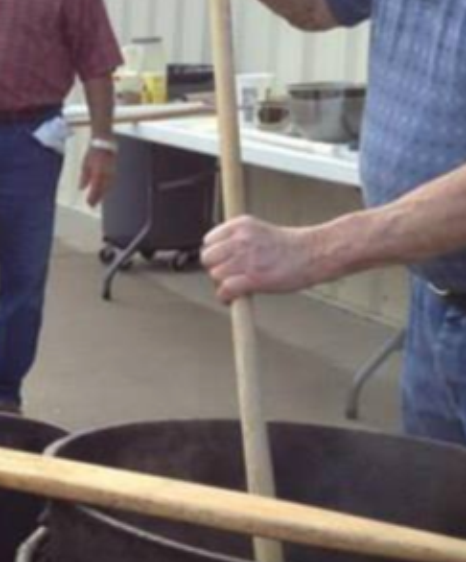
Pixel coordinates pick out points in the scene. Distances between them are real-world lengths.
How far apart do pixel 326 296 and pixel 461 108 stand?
5691mm

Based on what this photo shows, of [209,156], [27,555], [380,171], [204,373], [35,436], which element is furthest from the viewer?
[209,156]

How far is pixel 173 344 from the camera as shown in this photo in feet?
23.0

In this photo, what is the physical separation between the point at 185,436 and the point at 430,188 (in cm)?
48

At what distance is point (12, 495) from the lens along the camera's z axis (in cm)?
301

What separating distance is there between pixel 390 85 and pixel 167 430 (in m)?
0.66

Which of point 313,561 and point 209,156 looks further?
point 209,156

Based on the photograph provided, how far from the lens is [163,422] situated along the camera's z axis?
2299 mm

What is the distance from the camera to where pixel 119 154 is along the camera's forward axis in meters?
8.41

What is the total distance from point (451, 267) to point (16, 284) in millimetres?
3183

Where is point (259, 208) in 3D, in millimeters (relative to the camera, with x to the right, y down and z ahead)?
(138, -376, 8617)

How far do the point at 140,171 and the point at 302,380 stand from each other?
2164 millimetres

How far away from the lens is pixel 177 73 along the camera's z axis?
8115 mm

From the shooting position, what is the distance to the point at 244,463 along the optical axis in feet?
7.54

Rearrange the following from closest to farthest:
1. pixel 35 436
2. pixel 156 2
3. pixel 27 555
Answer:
pixel 27 555 < pixel 35 436 < pixel 156 2

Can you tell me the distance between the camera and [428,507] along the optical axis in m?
2.25

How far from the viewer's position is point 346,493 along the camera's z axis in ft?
7.56

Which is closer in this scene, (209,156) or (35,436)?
(35,436)

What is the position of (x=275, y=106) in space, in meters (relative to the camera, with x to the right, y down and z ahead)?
(0.17, -0.72, 6.87)

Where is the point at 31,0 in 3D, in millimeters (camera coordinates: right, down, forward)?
(-647, -900, 5332)

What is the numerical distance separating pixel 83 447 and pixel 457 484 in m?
0.50

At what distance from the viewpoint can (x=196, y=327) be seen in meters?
7.34
